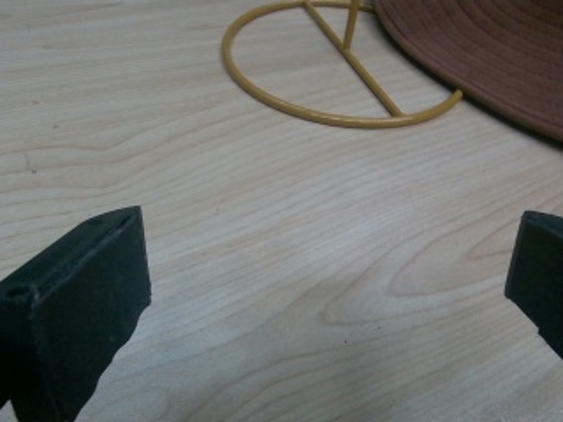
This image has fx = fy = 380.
Has the surface at [41, 173] got more than 10 cm of space between it and the camera? Answer yes or no.
Yes
Roughly how far is the surface at [14, 30] from the surface at [366, 238] in the actual scene, in cm? No need to be exact. Answer in a sentence.
The surface at [14, 30] and the surface at [366, 238] sit about 27 cm from each other.
How far into the scene is the surface at [305, 99], counting from the camera, in cm? No need to be exact. Answer in a sentence.
The image puts the surface at [305, 99] at a depth of 22 cm.
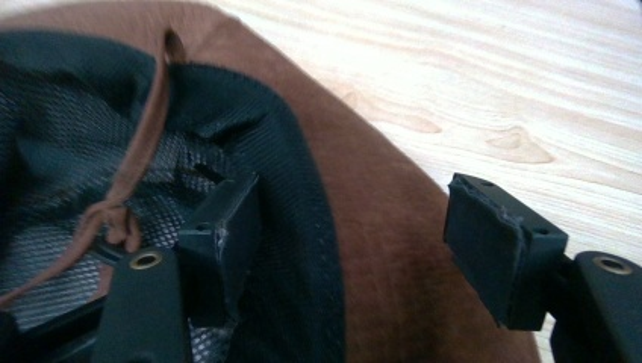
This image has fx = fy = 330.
Has the surface at [598, 212] got more than 40 cm of space between it and the camera? Answer yes or no.
No
Roughly how far is the surface at [347, 86] from the surface at [533, 188] in the actual scene, in cm? No need to be exact. Answer in a sentence.
The surface at [347, 86] and the surface at [533, 188] sit about 13 cm from each other.
How far into the scene is the surface at [533, 188], counting from the camera, in cm? No need to be exact. Answer in a sentence.
The image puts the surface at [533, 188] at a depth of 19 cm.
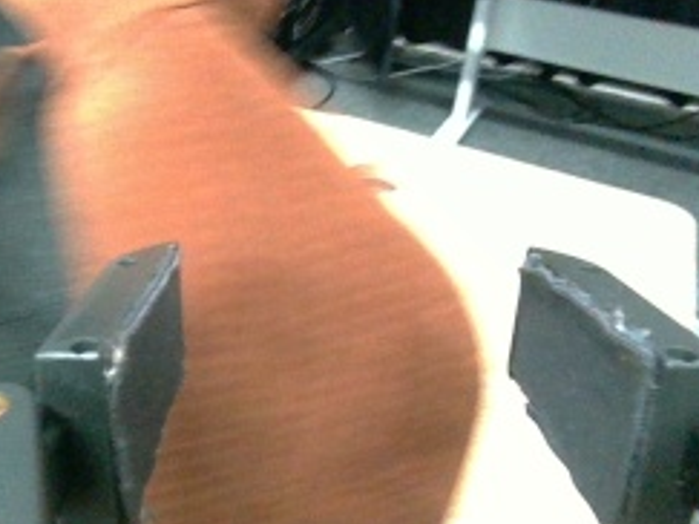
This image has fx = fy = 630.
Has the surface at [510, 133] got more than 80 cm of space between it and the camera? Answer yes or no.
Yes
Roughly how far is the surface at [576, 125] from the surface at [125, 398] in the actual scene, in cm? No need to be exact. Answer in a sentence.
The surface at [576, 125] and the surface at [125, 398] sit about 209 cm from each other.
How far into the scene is the surface at [386, 15], counting from the camera, in cm? No need to be exact. Answer in a sentence.
The image puts the surface at [386, 15] at a depth of 187 cm.
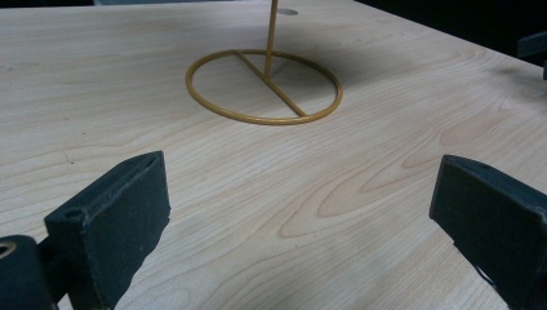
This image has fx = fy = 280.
Has the surface at [231, 17] got more than 22 cm of space between it and the camera? Answer yes or no.
Yes
Roughly how far is the surface at [124, 194] from the surface at [238, 229] in the actual scene, in cm? No need to be exact. Answer in a sentence.
The surface at [124, 194] and the surface at [238, 229] sit about 9 cm from each other.
How far into the scene is the surface at [238, 229], counting from the camera, in cm? No need to be exact. Answer in a sentence.
The image puts the surface at [238, 229] at a depth of 15 cm.
